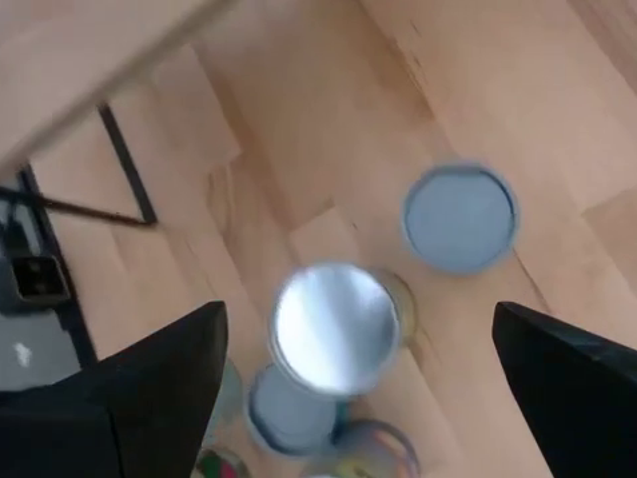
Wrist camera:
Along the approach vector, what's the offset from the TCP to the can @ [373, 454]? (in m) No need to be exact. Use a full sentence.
The gripper's remaining advance to be level with the can @ [373, 454] is 0.09 m.
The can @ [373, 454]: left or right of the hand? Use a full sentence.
Compared with the jaws, the can @ [373, 454] is off to the right.
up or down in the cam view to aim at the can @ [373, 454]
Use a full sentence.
To line up on the can @ [373, 454], the camera view shows the gripper should go down.
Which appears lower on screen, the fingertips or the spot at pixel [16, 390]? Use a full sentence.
The spot at pixel [16, 390] is lower in the frame.
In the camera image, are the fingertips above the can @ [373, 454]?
Yes.
